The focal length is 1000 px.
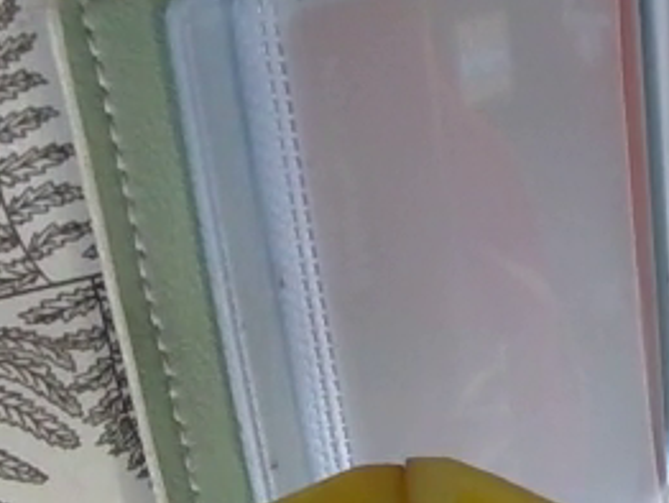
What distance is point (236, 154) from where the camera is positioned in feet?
0.349

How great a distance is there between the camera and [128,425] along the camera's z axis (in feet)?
0.391

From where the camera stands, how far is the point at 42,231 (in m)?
0.108

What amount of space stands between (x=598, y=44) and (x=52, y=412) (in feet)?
0.270

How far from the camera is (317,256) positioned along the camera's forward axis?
0.115 metres

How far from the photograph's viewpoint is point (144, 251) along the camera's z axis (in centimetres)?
10.7

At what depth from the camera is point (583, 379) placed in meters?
0.144

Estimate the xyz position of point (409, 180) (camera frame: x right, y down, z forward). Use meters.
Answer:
(0.009, -0.009, 0.119)

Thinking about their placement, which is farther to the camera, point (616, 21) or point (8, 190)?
point (616, 21)

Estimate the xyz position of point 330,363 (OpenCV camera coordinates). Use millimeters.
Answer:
(0, 13, 119)

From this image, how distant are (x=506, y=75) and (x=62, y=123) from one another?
0.177 feet

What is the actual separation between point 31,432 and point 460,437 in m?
0.054

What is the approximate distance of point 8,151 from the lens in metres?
0.104

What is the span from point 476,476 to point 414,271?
39 millimetres

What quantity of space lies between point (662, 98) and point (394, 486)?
81mm

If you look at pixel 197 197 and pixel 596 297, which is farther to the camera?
pixel 596 297

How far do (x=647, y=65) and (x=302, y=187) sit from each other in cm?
5.8

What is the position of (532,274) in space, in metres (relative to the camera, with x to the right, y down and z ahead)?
(0.027, 0.003, 0.134)

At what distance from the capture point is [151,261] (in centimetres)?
10.7

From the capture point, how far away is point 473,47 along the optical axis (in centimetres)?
11.9

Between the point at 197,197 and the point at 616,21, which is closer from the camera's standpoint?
the point at 197,197
